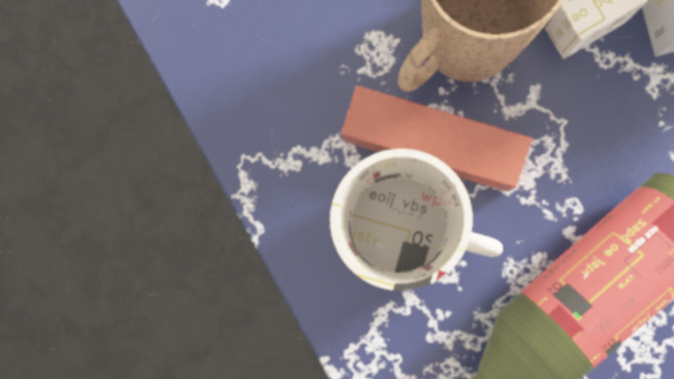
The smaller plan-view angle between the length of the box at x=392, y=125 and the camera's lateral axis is 18°.
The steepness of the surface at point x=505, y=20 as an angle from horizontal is 0°.
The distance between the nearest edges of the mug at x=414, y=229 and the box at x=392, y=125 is 0.8 cm.
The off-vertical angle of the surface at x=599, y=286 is 71°.
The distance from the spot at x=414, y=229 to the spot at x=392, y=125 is 8.1 cm.
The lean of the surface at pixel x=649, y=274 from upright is 85°.
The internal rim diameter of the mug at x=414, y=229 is 7.5 cm.
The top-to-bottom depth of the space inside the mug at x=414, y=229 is 10.2 cm.
